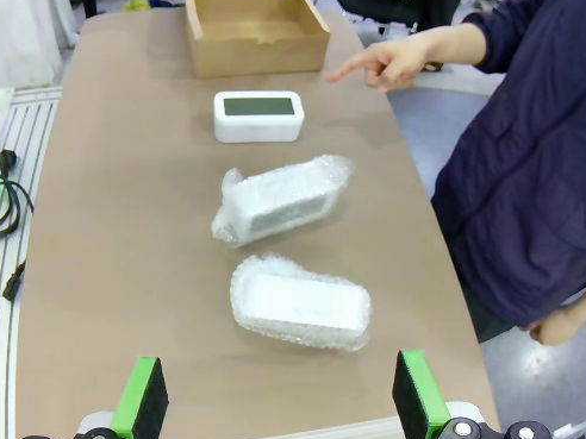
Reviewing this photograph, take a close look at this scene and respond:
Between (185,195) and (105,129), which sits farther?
(105,129)

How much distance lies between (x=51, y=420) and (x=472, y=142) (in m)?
0.72

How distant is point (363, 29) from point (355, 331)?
8.443 ft

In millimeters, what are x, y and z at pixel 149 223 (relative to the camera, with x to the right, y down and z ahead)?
(-193, 4, 564)

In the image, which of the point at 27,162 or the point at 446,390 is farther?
the point at 27,162

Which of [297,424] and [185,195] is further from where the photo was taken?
[185,195]

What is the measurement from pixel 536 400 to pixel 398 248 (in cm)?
131.8

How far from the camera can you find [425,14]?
2.24 m

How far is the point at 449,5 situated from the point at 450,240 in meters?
1.95

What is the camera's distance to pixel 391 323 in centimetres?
54.1

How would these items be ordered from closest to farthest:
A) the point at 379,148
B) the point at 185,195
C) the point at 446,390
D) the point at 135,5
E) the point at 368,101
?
the point at 446,390, the point at 185,195, the point at 379,148, the point at 368,101, the point at 135,5

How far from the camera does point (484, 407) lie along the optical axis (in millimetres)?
491

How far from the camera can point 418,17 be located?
7.440 ft

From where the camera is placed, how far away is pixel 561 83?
0.48 m

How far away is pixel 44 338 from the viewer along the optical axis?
0.45 m

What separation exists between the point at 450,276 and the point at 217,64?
520 mm

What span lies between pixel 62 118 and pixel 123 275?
0.32 meters

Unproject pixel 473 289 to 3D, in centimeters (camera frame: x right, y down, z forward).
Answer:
(31.5, 11.9, 70.6)

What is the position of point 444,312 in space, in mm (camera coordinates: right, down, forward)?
(209, 125, 562)

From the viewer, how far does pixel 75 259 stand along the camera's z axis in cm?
51.6

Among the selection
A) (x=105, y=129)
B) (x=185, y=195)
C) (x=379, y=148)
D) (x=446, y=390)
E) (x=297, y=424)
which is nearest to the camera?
(x=297, y=424)

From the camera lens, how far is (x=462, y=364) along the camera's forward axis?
522 mm

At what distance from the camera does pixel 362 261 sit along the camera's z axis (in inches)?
23.04
